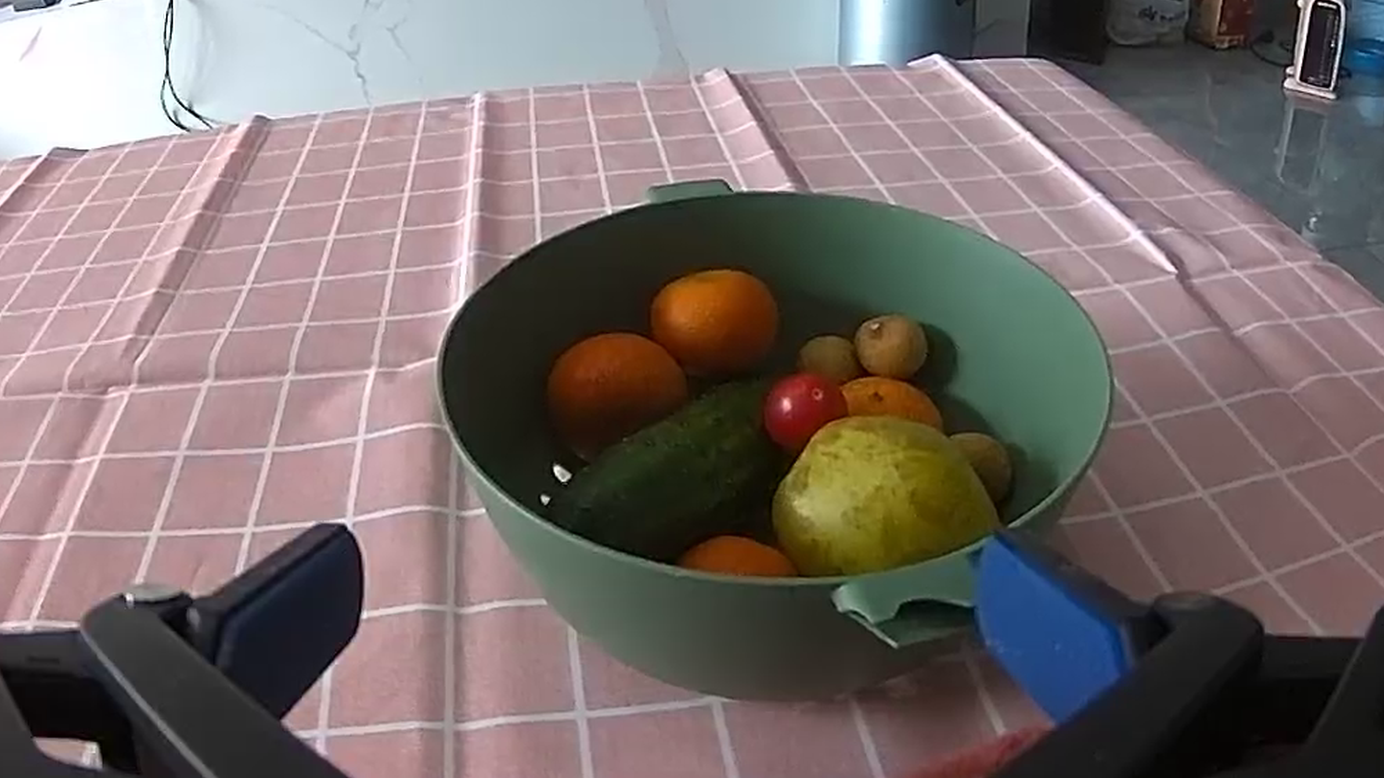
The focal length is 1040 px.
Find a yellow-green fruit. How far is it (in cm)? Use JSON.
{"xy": [878, 492], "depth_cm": 26.9}
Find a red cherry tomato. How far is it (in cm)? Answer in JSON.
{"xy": [800, 404], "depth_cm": 31.5}
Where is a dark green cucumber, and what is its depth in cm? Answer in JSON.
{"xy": [700, 472], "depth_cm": 29.0}
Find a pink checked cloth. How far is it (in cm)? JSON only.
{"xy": [154, 360], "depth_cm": 43.3}
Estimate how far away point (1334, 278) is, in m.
0.462
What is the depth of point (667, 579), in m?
0.216
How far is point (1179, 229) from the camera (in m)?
0.506
